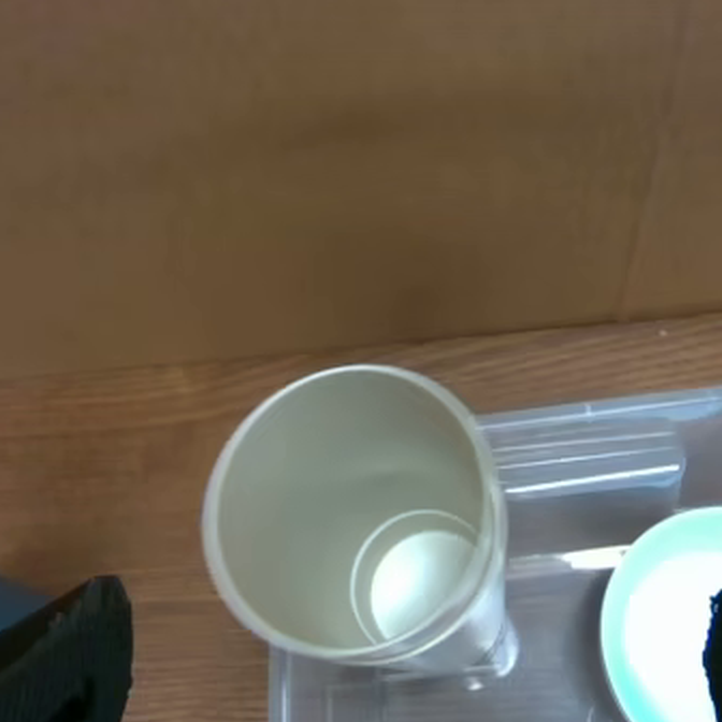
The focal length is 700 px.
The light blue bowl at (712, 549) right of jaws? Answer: yep
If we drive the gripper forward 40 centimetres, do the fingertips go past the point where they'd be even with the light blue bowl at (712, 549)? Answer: yep
